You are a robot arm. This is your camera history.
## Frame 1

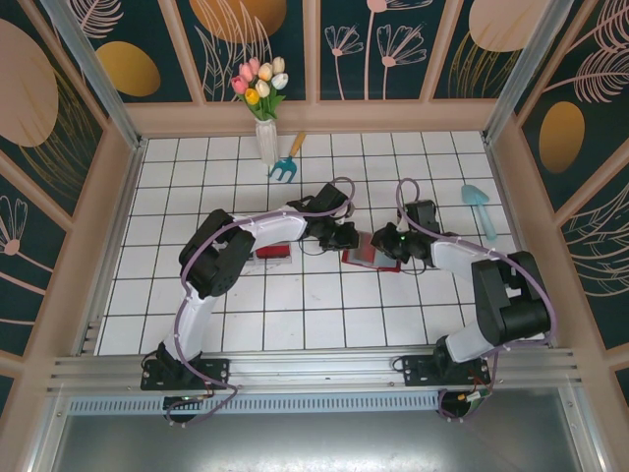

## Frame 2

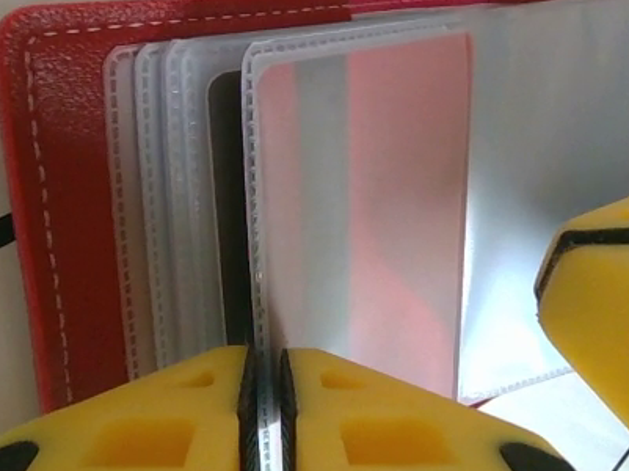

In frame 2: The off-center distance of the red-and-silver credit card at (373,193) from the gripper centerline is 17 mm right.
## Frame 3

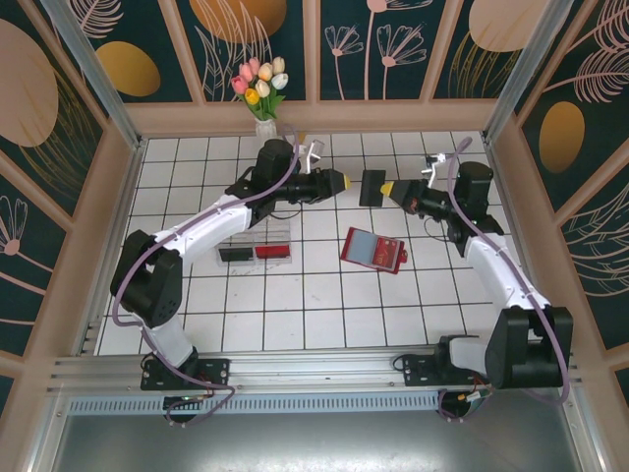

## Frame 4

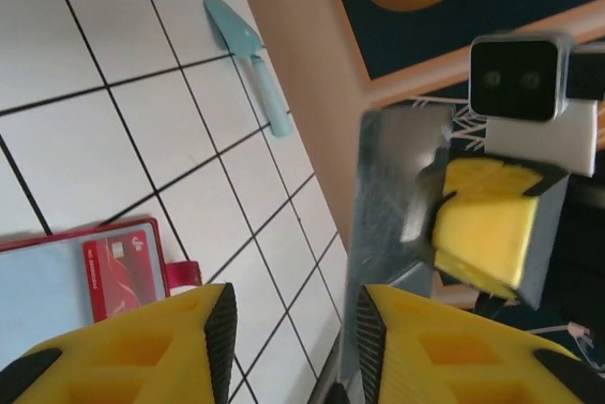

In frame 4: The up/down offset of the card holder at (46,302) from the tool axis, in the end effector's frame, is 132 mm down.
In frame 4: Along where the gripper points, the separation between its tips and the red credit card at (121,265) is 174 mm.
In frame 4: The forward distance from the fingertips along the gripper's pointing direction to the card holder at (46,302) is 124 mm.
